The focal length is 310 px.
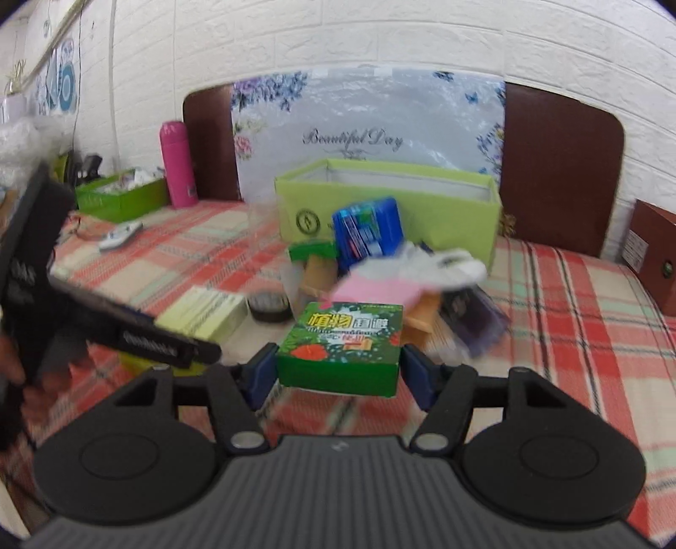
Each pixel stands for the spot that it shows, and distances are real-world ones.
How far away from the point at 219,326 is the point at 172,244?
265mm

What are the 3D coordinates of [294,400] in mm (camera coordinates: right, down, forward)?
(-31, 89, 207)

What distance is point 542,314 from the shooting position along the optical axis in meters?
0.279

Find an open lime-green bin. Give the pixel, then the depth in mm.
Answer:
(447, 215), 319 mm

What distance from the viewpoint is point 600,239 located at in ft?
1.232

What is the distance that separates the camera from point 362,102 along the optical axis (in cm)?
44.0

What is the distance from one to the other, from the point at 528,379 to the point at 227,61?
692mm

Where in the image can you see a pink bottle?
[177,165]

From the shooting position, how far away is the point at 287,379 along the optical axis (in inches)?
4.94

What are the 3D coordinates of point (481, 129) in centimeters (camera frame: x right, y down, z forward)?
(21.0, -21.1, 39.2)

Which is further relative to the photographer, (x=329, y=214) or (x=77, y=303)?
(x=329, y=214)

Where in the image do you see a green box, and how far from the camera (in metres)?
(344, 349), 0.127 metres

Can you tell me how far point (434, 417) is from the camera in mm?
65

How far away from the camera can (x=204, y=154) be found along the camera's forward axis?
0.608 meters

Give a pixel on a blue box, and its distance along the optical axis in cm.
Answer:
(367, 236), 30.9 cm

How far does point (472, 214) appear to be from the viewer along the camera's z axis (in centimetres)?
30.7

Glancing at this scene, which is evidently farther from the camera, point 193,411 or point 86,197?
point 86,197

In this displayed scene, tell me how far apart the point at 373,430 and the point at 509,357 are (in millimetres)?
138

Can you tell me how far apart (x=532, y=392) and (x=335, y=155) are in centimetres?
49.0

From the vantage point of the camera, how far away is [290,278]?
34.7 cm
